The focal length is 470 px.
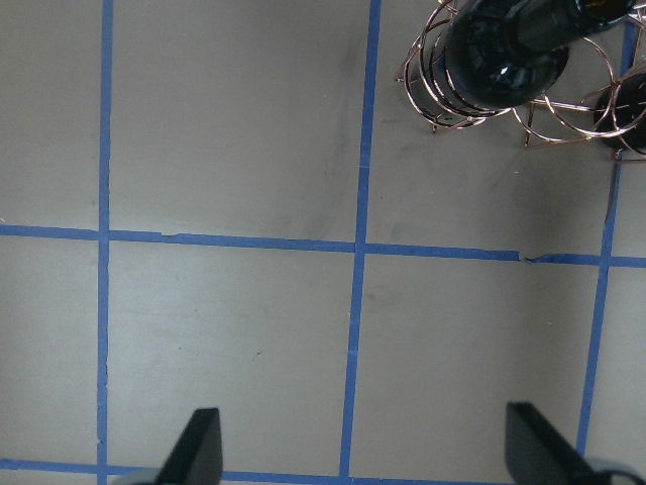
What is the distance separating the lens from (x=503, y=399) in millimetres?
466

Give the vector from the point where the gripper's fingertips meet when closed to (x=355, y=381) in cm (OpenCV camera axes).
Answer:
(1.6, 8.1, 30.3)

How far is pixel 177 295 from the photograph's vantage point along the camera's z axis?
45.1 cm

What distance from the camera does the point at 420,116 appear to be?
43.4cm

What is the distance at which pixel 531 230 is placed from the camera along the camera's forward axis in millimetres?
447

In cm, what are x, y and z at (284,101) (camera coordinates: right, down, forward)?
(-4.2, -12.7, 43.2)

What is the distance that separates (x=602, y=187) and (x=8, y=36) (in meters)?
0.570

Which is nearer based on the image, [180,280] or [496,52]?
[496,52]

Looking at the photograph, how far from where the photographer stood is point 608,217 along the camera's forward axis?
17.57 inches

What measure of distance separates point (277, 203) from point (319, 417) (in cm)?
21.7

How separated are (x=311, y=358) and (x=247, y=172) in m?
0.190

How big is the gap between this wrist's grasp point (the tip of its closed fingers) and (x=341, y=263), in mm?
292

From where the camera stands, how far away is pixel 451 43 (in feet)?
0.910

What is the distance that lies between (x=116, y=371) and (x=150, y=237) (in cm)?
13.8

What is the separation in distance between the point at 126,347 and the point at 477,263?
0.352 meters

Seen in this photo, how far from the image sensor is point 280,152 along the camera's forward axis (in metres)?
0.437

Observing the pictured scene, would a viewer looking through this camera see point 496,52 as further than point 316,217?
No

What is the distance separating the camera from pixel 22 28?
42.2 centimetres

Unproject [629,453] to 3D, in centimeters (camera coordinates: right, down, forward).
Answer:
(30.7, 21.9, 47.3)

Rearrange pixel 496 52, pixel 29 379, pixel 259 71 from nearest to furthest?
pixel 496 52
pixel 259 71
pixel 29 379

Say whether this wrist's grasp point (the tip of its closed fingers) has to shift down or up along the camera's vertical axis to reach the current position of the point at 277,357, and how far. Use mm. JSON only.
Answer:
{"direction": "down", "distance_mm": 56}

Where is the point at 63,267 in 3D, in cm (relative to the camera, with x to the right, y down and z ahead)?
(-25.5, 2.7, 44.7)

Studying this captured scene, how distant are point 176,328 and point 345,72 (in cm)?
29.3

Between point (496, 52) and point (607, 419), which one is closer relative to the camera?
point (496, 52)

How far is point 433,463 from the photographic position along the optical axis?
0.473 metres

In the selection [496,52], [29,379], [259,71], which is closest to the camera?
[496,52]

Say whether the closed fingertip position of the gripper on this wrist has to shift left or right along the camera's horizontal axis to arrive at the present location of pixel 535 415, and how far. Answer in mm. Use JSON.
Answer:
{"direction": "right", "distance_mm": 48}
